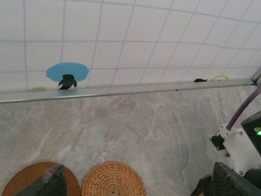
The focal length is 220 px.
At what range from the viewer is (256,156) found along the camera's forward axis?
31.2 cm

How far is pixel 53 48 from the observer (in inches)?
16.70

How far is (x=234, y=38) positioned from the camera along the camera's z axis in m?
0.565

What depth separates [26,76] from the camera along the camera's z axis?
45.3 cm

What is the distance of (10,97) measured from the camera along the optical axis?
0.447 m

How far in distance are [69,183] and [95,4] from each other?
0.304m

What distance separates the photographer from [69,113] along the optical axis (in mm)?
443

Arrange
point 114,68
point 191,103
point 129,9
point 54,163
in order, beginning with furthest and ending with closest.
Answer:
point 191,103
point 114,68
point 129,9
point 54,163

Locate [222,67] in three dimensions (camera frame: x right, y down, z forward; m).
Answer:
(0.277, -0.092, 0.647)

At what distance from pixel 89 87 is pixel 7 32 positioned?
0.214 meters

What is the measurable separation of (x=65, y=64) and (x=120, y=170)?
24.5 cm

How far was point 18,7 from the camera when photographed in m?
0.348

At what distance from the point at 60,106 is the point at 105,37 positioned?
0.169 m

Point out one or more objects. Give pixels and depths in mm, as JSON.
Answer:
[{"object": "woven coaster", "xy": [113, 193], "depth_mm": 352}, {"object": "brown wooden coaster", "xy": [23, 179], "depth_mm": 327}, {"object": "tiled back wall", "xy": [125, 33], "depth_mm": 450}]

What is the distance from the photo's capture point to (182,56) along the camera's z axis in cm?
55.6

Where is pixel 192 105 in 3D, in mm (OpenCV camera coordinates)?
(159, 20, 548)

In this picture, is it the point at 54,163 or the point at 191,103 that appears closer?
the point at 54,163
